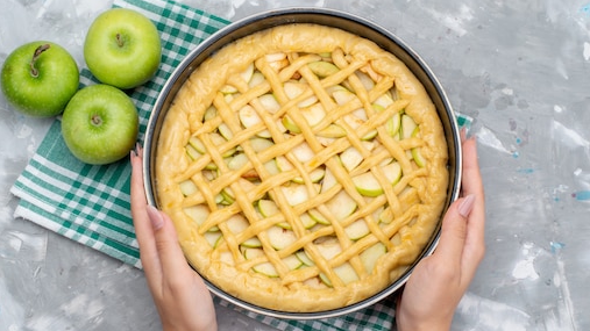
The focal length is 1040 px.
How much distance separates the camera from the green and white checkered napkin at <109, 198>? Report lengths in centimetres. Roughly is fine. Close to 98 centimetres.
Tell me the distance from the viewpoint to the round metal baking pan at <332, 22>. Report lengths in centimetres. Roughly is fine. That's 93 centimetres.
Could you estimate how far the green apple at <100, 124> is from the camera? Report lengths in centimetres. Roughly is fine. The green apple at <100, 124> sits about 94 centimetres away.
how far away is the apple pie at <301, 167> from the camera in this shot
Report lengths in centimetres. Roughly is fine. Looks like 90 centimetres.
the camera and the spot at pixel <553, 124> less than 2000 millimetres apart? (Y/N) Y
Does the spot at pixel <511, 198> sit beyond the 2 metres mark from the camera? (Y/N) N
